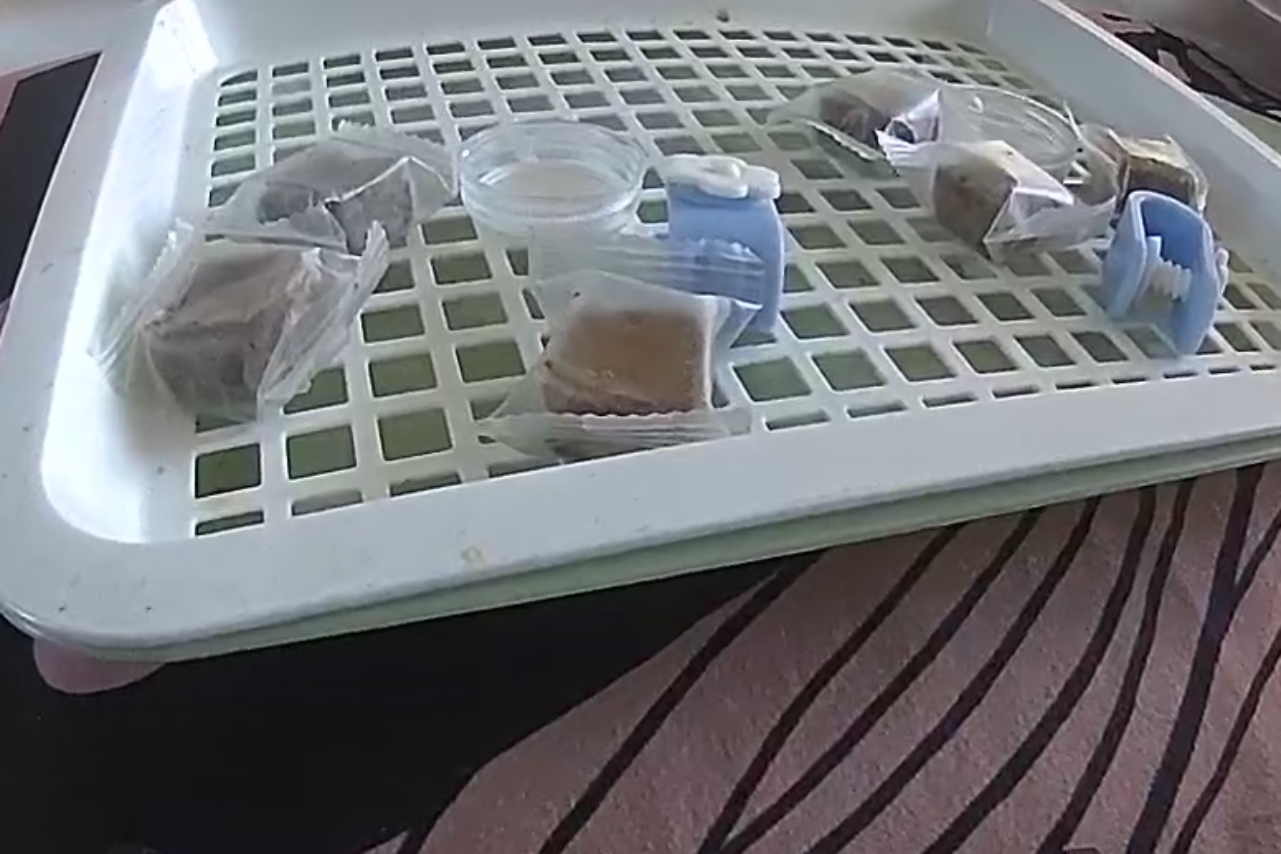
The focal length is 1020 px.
How far should the jaws open to grab the brown snack at x=613, y=362 in cm? Answer in a sentence.
=> Edge to edge, the brown snack at x=613, y=362 spans 2.4 cm.
Depth of the blue clip at x=1164, y=258 from the viewer in cm? Answer in a sentence.
=> The estimated depth of the blue clip at x=1164, y=258 from the camera is 19.5 cm.
In terms of distance to the camera, which is greater: the white slotted tray at x=164, y=564 or the brown snack at x=613, y=362? Answer in a sentence.
=> Given the white slotted tray at x=164, y=564 and the brown snack at x=613, y=362, the farther one from the lens is the brown snack.
